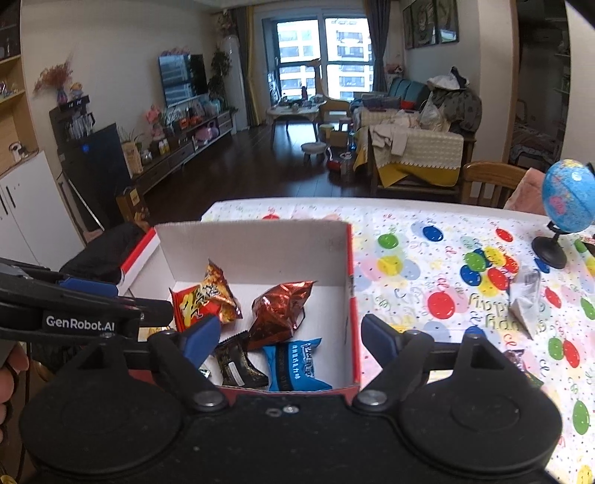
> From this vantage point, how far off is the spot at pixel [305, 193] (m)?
2.273 meters
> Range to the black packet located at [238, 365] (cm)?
27.3 centimeters
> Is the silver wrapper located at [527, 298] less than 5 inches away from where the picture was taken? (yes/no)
no
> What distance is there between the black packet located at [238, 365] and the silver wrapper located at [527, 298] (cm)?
39.7 centimeters
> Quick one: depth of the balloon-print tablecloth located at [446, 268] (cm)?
39.8 centimeters
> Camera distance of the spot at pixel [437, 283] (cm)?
37.6 centimeters
